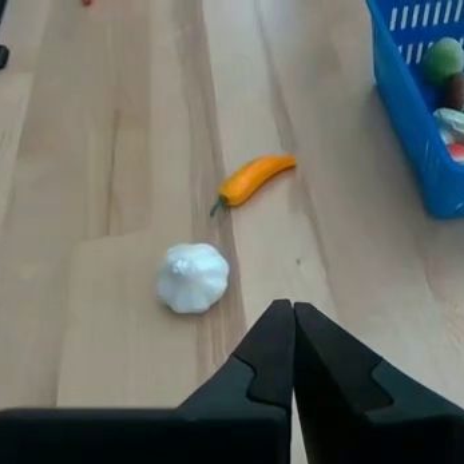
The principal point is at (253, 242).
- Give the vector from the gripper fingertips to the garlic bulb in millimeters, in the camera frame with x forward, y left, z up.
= (96, 40, 2)
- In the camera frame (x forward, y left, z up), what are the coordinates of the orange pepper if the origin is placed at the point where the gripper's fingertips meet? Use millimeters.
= (143, 11, 57)
